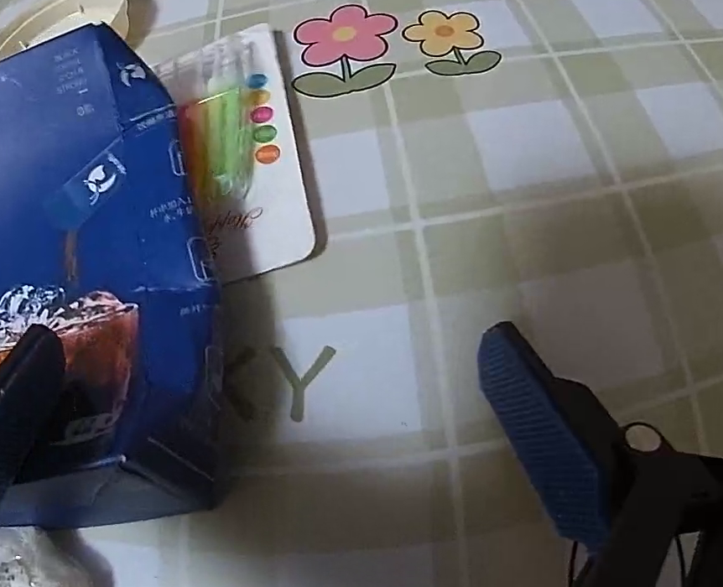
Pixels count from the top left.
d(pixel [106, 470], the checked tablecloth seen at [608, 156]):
15.9 cm
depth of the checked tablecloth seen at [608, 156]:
14.8 cm
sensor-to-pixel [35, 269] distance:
12.6 cm
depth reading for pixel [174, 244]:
12.5 cm
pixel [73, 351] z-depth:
11.0 cm
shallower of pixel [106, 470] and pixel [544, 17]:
pixel [106, 470]
